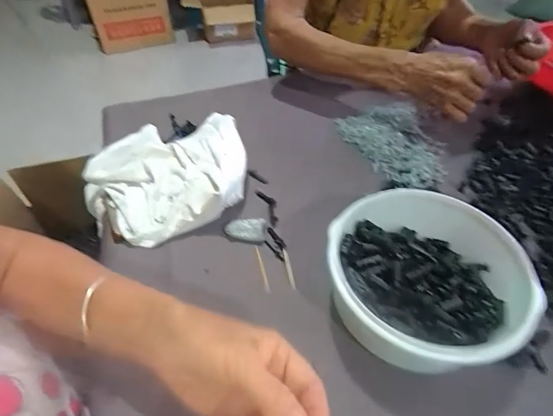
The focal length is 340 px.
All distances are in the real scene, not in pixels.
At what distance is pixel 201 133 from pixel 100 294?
10.00 inches

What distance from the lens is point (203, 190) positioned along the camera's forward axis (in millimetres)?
394

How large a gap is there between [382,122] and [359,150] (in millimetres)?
70

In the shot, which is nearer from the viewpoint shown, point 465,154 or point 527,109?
point 465,154

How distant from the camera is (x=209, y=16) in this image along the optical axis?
74.94 inches

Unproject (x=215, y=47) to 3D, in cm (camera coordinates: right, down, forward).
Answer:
(-38.2, -99.9, 211.4)

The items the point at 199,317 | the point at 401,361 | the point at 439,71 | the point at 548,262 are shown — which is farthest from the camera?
the point at 439,71

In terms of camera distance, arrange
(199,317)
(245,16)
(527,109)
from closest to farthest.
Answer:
1. (199,317)
2. (527,109)
3. (245,16)

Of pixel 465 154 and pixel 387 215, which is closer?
pixel 387 215

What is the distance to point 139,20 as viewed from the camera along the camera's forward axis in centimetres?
174.7

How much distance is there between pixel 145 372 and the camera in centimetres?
28.5

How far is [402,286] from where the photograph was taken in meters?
0.311

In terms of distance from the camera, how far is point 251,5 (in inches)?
70.65

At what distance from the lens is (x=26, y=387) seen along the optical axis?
232 millimetres

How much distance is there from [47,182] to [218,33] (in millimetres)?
1622

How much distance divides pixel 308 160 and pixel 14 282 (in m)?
0.373

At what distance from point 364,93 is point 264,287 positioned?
0.409 metres

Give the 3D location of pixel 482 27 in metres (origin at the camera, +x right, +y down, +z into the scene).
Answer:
(0.356, -0.311, 0.593)

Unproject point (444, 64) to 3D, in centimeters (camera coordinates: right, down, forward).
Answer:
(22.3, -19.0, 45.5)

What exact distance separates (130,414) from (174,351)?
10.3cm

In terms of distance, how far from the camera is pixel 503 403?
27.9cm

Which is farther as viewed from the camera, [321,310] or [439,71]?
[439,71]

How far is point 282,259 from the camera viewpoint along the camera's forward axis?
0.380 metres
